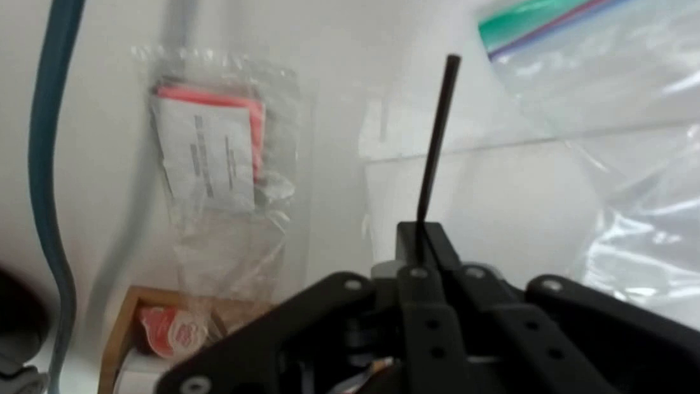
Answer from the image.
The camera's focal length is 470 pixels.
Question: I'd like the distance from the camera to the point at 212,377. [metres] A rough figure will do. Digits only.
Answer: 0.09

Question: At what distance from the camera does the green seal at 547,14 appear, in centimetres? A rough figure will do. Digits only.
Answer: 18

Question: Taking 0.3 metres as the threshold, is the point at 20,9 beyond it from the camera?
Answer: nope

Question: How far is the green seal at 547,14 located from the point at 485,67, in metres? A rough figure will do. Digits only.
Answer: 0.03

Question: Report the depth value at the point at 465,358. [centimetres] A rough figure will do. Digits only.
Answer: 9

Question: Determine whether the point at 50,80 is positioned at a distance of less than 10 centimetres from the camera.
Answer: nope

